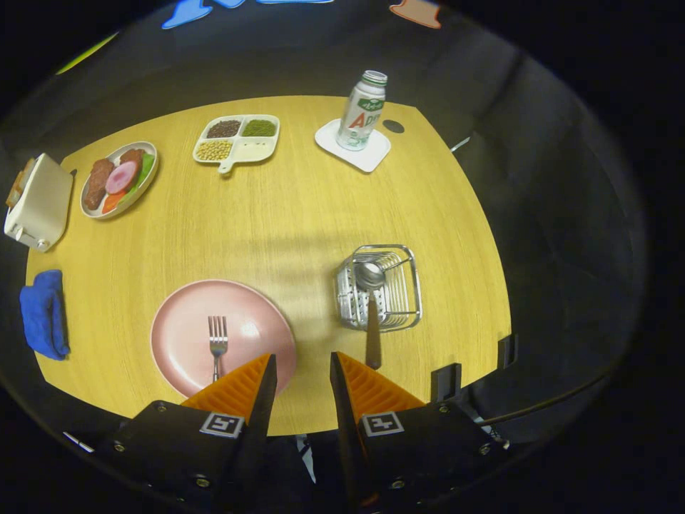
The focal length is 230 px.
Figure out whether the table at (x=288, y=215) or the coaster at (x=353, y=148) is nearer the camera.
the table
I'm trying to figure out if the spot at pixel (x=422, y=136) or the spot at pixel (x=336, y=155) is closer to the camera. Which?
the spot at pixel (x=336, y=155)
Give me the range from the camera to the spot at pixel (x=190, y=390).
20.8 centimeters
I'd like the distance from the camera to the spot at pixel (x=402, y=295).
34.0 centimeters
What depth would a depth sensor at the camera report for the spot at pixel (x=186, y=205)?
30.4 centimeters
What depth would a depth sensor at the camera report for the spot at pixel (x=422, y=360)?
31.9 centimeters
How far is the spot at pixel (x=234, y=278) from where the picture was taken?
29.3 centimeters
